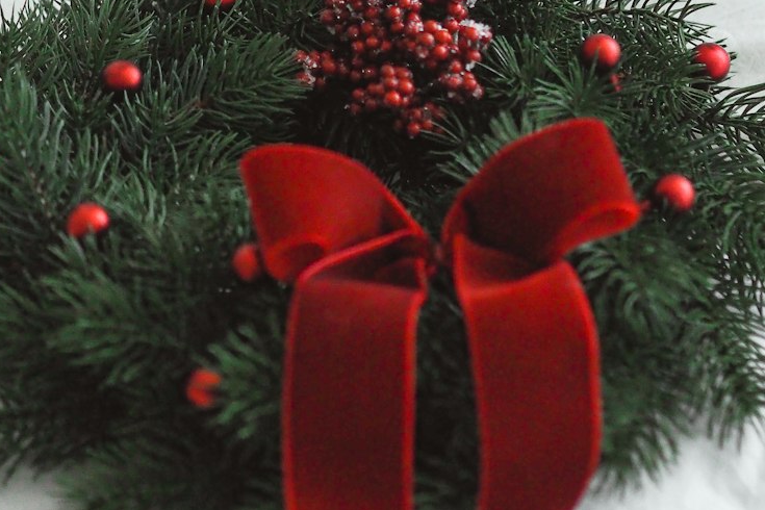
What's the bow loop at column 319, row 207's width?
4.9 cm
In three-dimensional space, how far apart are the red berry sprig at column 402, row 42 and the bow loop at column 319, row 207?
12.2 cm
